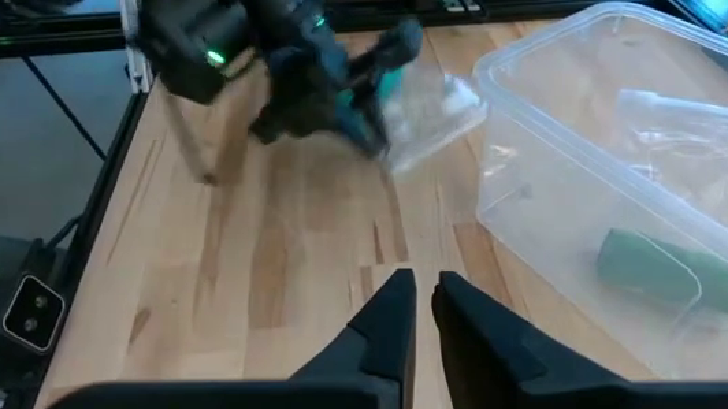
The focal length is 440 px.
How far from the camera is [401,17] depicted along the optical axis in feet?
2.06

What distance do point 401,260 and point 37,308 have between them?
26.8cm

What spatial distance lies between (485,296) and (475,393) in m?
0.02

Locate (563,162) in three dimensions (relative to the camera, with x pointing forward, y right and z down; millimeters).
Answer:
(268, 123, -26)

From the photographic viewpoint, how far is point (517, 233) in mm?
365

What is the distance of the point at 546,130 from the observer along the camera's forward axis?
24.9cm

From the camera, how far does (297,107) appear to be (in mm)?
352

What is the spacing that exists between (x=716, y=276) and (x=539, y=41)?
0.626 ft

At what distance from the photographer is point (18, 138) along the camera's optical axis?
1707mm

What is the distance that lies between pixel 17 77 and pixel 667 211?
248.3 cm

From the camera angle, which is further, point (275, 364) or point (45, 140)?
point (45, 140)

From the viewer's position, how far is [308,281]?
36.3 cm

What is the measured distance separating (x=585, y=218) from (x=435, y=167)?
0.18 meters

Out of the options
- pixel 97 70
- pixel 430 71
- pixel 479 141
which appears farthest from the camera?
pixel 97 70

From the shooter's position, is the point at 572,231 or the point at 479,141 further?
the point at 479,141

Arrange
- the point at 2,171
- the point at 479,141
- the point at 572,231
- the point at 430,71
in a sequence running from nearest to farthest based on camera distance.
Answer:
the point at 572,231
the point at 479,141
the point at 430,71
the point at 2,171

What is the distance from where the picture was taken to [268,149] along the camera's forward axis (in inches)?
18.62

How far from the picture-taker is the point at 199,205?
42.4 cm

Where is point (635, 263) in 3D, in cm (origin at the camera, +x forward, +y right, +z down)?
(26.6, 17.0, 3.7)

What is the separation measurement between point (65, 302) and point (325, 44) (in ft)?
0.93

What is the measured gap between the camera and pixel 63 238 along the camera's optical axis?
38.9 cm

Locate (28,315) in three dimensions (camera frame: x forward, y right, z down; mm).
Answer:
(311, -229, 76)

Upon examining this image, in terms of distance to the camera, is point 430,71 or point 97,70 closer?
point 430,71
